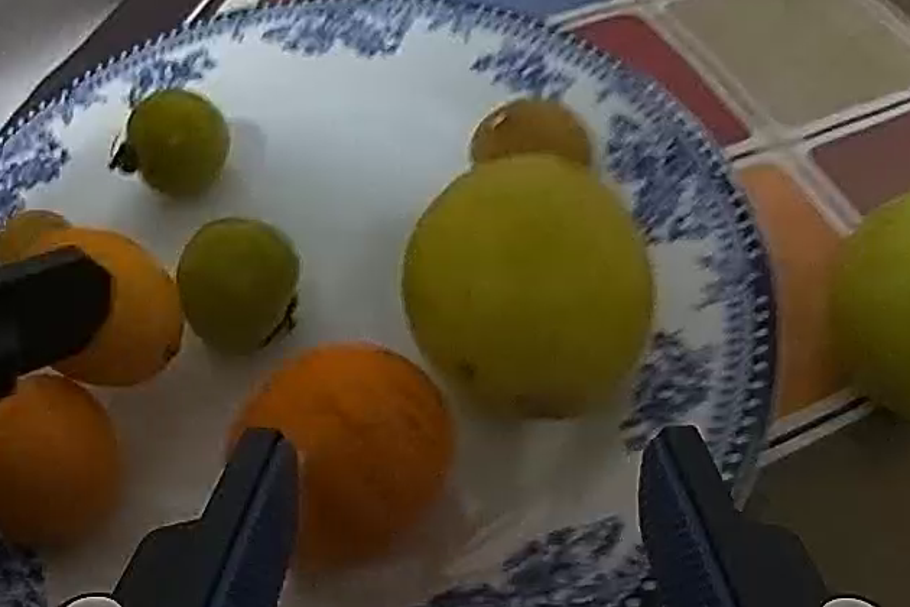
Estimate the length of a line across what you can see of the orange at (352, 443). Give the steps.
Real size ≈ 3.6 cm
Endpoints: (304, 353), (400, 534)
Size in the image = √((400 - 304)² + (534 - 353)²) = 205 px
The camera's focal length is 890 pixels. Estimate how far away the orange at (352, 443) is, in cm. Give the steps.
Distance from the camera = focal length × real size / size in the image = 890 × 3.6 / 205 = 15.6 cm
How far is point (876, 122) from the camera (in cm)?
24.0
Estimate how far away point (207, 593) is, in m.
0.08
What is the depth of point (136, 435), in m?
0.18
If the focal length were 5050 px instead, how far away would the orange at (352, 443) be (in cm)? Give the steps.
Distance from the camera = focal length × real size / size in the image = 5050 × 3.6 / 205 = 88.7 cm
